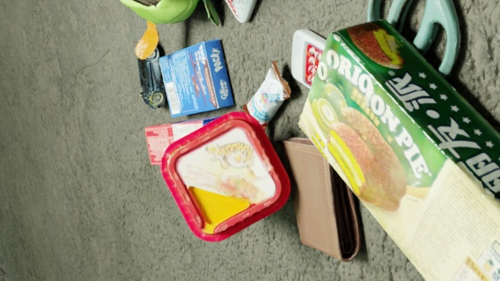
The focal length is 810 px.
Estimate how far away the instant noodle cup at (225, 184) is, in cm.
89.6
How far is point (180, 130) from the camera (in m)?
1.030
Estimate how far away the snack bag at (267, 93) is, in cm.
90.0
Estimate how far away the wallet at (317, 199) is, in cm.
84.2
